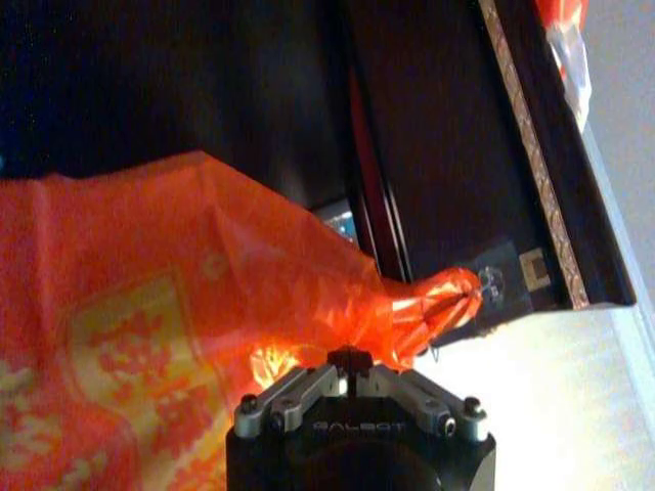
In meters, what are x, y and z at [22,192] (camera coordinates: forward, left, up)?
(0.238, 0.223, 0.029)

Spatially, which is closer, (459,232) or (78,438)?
(78,438)

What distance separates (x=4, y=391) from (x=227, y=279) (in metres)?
0.137

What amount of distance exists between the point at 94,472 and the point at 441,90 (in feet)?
1.240

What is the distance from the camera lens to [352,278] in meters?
0.282

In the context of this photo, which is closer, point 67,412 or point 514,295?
point 67,412

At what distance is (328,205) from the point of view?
1318 mm

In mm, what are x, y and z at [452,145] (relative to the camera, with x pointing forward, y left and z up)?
(331, -121, 76)

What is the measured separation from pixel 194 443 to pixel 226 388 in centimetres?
3.5

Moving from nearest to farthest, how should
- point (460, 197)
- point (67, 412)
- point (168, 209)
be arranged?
point (67, 412) < point (168, 209) < point (460, 197)

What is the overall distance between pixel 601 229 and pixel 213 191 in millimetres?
342

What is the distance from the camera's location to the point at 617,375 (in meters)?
2.267

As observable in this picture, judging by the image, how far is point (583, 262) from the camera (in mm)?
292

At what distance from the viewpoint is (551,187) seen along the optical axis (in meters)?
0.303

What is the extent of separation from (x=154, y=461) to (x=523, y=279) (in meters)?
0.323

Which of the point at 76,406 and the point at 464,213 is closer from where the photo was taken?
the point at 76,406

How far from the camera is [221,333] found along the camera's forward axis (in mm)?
245

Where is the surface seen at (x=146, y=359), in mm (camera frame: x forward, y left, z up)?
(225, 126, -57)

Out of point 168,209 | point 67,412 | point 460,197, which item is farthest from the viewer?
point 460,197

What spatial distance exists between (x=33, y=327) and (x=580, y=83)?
44.1 cm

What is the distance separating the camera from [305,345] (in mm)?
250

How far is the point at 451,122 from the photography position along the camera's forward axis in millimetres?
334

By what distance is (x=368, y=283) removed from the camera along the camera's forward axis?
0.916 ft
